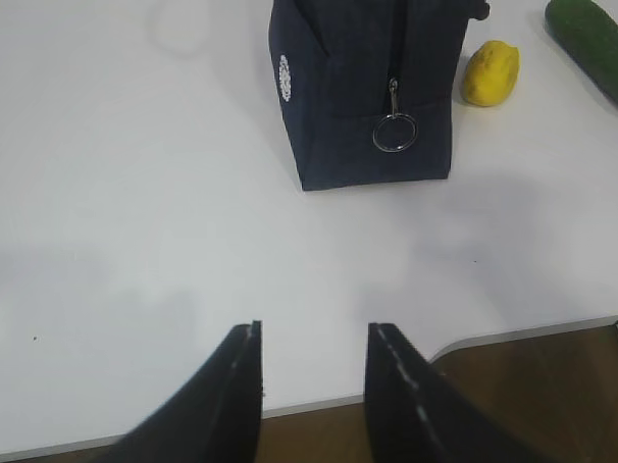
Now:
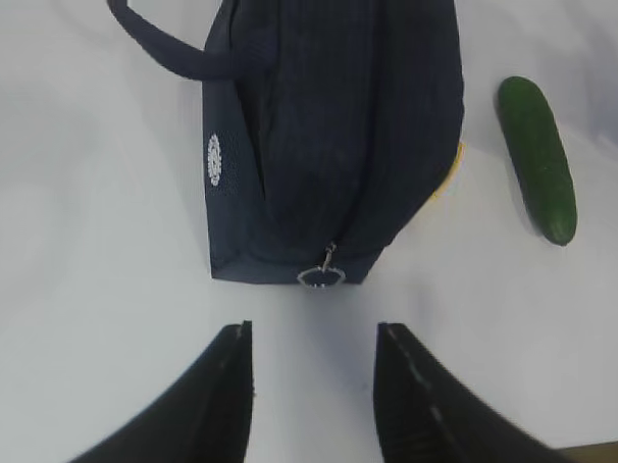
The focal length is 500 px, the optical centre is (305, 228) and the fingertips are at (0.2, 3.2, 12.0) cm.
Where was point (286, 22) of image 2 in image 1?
out of view
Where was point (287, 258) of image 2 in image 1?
[357, 112]
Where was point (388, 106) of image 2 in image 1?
out of view
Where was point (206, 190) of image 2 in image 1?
[283, 112]
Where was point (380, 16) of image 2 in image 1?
out of view
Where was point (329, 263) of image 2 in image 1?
[397, 109]
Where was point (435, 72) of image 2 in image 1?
out of view
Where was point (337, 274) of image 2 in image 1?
[409, 123]
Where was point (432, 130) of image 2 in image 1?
out of view
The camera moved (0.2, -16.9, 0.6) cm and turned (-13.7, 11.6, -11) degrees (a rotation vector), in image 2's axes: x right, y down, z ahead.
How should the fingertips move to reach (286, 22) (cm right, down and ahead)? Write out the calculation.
In image 1: out of view, so can't triangulate
Depth: about 21.4 cm
Right of the camera = (x - centre x) * depth / focal length = (286 - 305) * 21.4 / 500 = -0.8 cm
Down from the camera = (y - centre y) * depth / focal length = (22 - 228) * 21.4 / 500 = -8.8 cm
Offset = (right, down, depth) - fingertips = (-0.8, -8.8, 21.4) - (0.2, 3.2, 12.0) = (-1.0, -12.0, 9.4) cm
Would the fingertips close on that exact spot? no
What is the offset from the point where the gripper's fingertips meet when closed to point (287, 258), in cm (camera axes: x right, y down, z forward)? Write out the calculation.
In image 1: (357, 112)
Lens distortion: small
Corrected for the turn = (357, 112) rotated by (13.7, -11.6, 11) degrees = (291, -19)
Disparity in y = -19 - 258 = -277 px
Pixels from centre = -19 - 228 = -247 px
Depth = (focal length * move down - pixels from centre * move ahead) / disparity = (500 * (-16.9) - (-247) * 0.6) / (-277) = (-8450 - (-148.2)) / (-277) = -8301.8 / (-277) = 30.0 cm
Right of the camera = (x - centre x) * depth / focal length = (287 - 305) * 30.0 / 500 = -1.1 cm
Down from the camera = (y - centre y) * depth / focal length = (258 - 228) * 30.0 / 500 = 1.8 cm
Offset = (right, down, depth) - fingertips = (-1.1, 1.8, 30.0) - (0.2, 3.2, 12.0) = (-1.3, -1.4, 18.0) cm
Would the fingertips close on that exact spot? no
